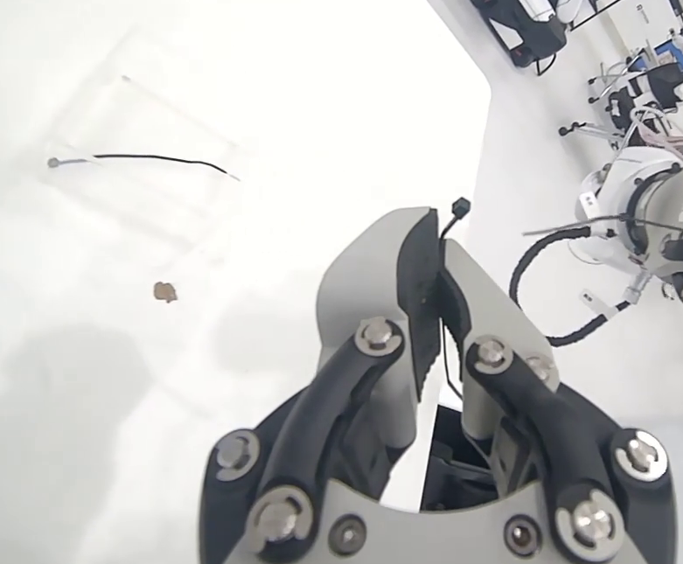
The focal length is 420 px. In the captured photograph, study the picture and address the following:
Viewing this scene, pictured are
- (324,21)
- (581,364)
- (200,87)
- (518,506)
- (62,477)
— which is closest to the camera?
(518,506)

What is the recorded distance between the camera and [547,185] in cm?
233.7

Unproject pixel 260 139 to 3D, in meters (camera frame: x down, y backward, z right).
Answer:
(-0.114, -0.345, -0.065)

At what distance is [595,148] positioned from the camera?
3.022m

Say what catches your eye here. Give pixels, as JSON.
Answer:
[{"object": "thin black strand", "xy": [156, 158]}, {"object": "clear sheet", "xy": [131, 121]}, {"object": "zip tie", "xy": [460, 208]}]

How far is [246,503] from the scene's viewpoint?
2.90 inches

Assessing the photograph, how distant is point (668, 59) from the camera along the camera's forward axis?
114.38 inches

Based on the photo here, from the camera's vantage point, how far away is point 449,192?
1.617ft

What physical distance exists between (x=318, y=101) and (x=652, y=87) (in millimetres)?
3735

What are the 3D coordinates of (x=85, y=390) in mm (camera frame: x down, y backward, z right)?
(54, -244, -128)

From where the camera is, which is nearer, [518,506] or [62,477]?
[518,506]

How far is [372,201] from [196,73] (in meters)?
0.180

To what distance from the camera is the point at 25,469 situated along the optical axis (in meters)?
0.223

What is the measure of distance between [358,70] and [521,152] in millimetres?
2134

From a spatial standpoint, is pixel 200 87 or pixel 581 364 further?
pixel 581 364

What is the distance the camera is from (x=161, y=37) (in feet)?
1.022

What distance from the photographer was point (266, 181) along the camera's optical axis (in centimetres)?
33.9

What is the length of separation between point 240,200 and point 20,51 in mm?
146
